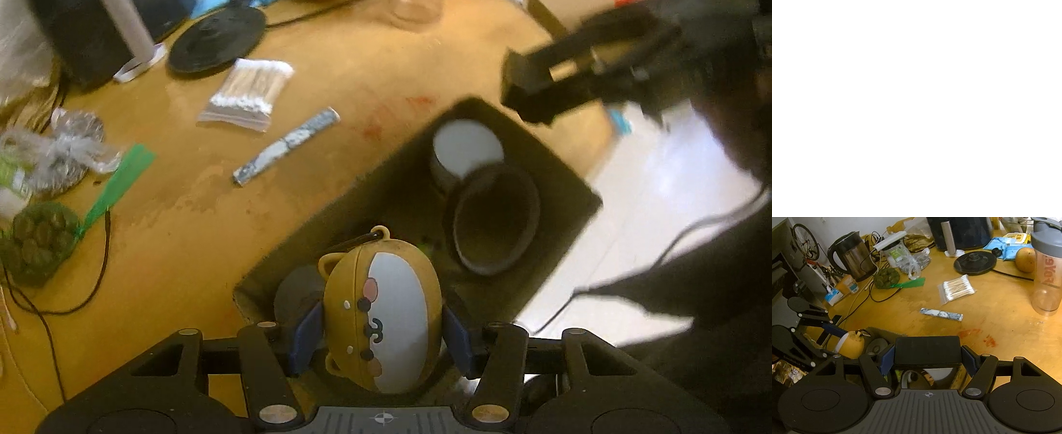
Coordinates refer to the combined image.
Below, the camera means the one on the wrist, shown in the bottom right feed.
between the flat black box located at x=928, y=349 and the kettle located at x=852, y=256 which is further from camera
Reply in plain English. Probably the kettle.
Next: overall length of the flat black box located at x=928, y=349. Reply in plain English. Approximately 57 millimetres.
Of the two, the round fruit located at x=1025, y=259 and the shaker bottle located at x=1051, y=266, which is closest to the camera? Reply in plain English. Should be the shaker bottle.
